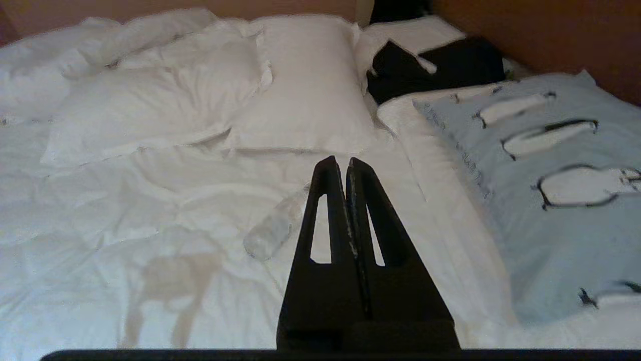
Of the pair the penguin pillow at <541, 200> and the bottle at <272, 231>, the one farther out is the bottle.
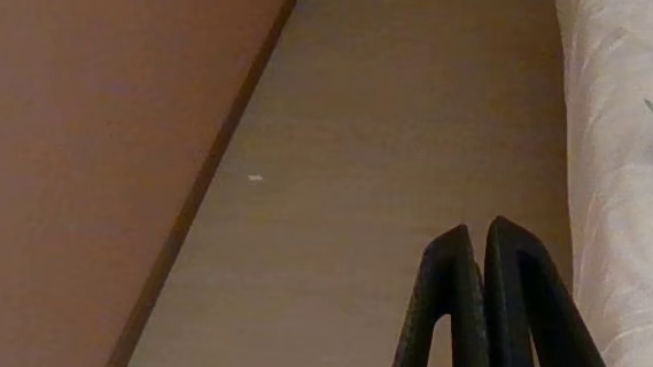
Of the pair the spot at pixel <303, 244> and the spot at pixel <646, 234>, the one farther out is the spot at pixel <303, 244>.
